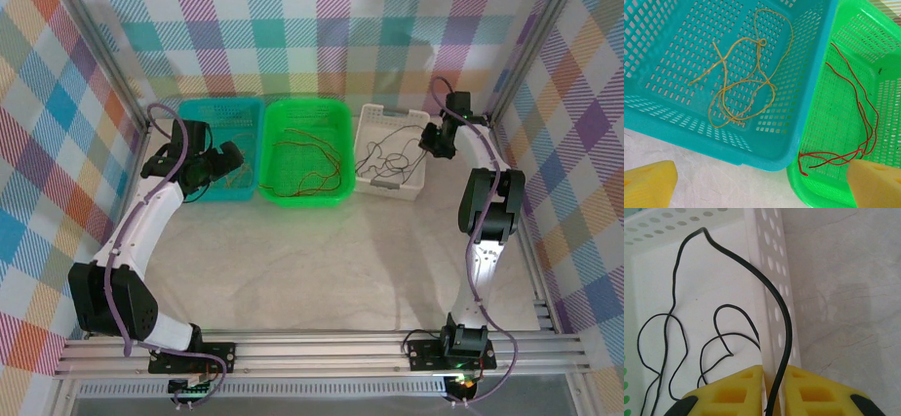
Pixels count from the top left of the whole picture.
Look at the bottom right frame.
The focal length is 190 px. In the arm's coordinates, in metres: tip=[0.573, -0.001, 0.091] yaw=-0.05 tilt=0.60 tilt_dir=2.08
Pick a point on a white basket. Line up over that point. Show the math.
White basket: pixel (767, 256)
Where the gripper would land: (772, 375)
Offset right in the image ≈ -0.003 m
Offset up in the image ≈ 0.059 m
Image right, in the arm's axes = (cos(yaw), sin(yaw)) = (cos(-0.05), sin(-0.05)) = (0.999, -0.050)
Image up, in the arm's axes = (-sin(yaw), cos(yaw)) = (0.050, 0.999)
Move = offset right * image right + offset up * image up = -0.003 * (0.999, -0.050) + 0.059 * (0.050, 0.999) = (0.000, 0.059) m
Target = tip + move = (0.573, -0.001) + (0.000, 0.059) = (0.573, 0.058) m
Length of the move = sqrt(0.000^2 + 0.059^2) = 0.059 m
Lined up to begin with (within 0.02 m)? 0.059 >= 0.02, so no
